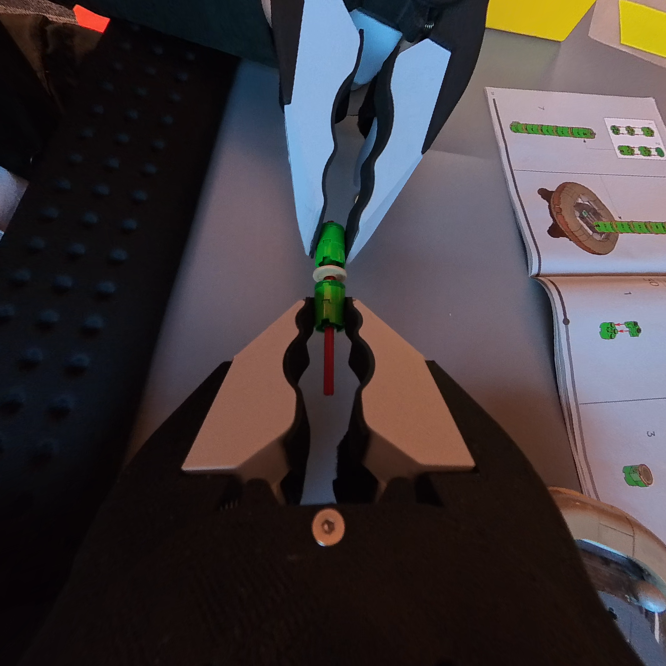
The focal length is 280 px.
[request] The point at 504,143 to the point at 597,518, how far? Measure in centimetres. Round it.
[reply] 28 cm
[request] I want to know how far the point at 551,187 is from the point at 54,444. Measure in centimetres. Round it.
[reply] 38 cm
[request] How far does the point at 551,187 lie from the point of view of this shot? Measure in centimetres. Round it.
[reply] 24 cm
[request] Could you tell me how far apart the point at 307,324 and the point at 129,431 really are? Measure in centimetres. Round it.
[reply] 12 cm
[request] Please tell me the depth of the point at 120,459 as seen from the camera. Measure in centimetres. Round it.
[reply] 16 cm
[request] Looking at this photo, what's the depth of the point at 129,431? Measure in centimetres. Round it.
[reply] 16 cm
